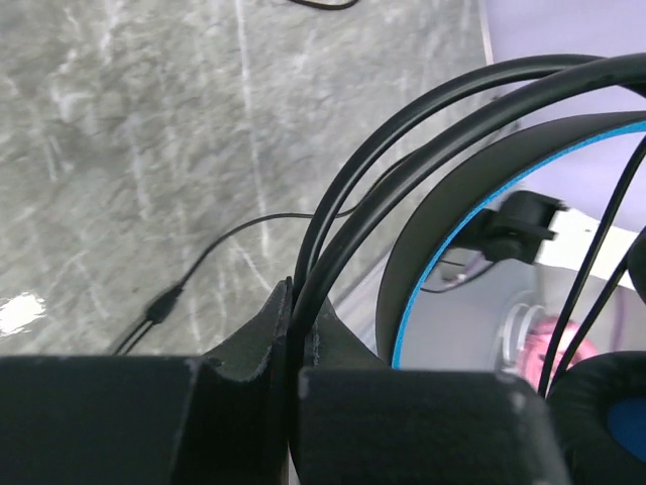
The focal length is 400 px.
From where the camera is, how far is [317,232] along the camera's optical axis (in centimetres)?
12.2

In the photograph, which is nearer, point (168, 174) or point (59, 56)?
point (59, 56)

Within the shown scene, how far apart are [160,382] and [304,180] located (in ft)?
1.243

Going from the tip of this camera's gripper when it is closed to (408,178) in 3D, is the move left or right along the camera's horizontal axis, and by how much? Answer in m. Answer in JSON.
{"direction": "right", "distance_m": 0.025}

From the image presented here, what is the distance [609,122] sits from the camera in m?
0.111

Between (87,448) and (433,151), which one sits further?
(433,151)

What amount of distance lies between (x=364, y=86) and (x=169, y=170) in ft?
0.812

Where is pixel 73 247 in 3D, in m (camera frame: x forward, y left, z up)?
(0.270, 0.172, -0.001)

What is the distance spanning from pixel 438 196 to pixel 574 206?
2.489 ft

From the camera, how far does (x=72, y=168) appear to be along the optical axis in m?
0.263

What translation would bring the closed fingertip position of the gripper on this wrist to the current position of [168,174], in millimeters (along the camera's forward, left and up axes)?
(159, 114, 73)

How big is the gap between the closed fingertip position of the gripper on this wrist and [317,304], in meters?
0.052

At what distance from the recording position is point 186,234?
0.326 metres

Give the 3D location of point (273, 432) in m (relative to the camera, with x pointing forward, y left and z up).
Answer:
(0.064, 0.008, -0.030)

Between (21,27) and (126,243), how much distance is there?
146mm

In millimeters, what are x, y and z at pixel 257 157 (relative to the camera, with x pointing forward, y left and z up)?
(362, 58, 80)

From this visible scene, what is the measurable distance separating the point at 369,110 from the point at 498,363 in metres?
0.631

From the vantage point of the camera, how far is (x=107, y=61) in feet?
0.882

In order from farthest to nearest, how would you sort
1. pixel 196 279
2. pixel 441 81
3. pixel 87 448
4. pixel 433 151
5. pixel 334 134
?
pixel 441 81 > pixel 334 134 > pixel 196 279 > pixel 433 151 > pixel 87 448

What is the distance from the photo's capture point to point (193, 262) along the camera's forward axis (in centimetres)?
33.3

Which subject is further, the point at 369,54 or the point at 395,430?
the point at 369,54

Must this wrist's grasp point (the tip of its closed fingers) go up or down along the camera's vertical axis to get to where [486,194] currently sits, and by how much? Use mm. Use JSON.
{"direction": "up", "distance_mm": 33}

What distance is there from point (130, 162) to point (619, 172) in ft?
2.466

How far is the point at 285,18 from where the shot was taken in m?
0.360

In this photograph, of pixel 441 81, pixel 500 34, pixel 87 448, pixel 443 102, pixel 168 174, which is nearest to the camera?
pixel 87 448

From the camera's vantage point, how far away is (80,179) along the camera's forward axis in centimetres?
26.8

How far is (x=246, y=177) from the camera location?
357 millimetres
